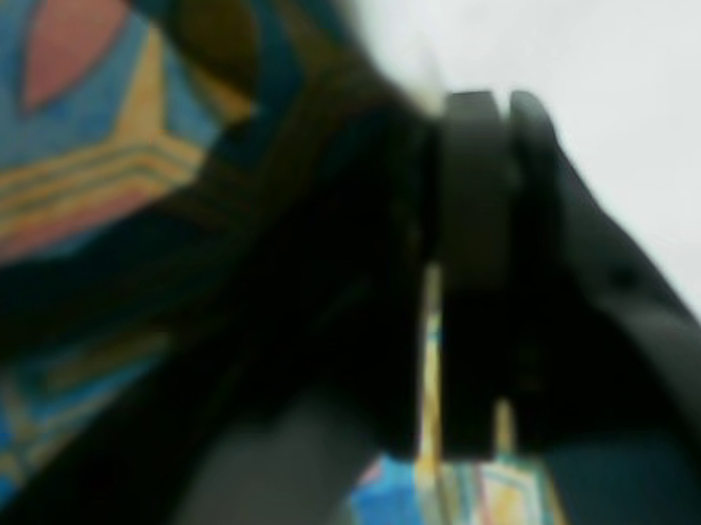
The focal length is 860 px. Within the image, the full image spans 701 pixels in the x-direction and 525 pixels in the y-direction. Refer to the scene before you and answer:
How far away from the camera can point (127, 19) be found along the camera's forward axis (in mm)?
96

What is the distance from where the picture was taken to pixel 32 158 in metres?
0.095

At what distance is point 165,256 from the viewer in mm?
104

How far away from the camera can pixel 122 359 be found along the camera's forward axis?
0.343ft

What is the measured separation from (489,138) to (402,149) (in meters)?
0.011

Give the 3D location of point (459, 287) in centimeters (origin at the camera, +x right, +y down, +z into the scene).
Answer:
(1.2, 0.3, 9.4)

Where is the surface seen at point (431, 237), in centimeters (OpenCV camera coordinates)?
(0.9, -0.3, 9.7)

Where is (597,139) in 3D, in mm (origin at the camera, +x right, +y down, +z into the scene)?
(37, -18, 124)

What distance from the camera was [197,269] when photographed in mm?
106

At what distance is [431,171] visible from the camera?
10.1cm

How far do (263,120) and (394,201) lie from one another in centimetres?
2.0

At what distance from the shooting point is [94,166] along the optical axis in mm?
98

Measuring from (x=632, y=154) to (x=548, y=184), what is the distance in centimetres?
3.8

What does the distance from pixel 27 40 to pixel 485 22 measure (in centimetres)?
5.5

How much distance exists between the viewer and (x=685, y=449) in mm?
65

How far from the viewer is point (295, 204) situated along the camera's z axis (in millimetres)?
107

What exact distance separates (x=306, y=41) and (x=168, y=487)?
0.059 metres
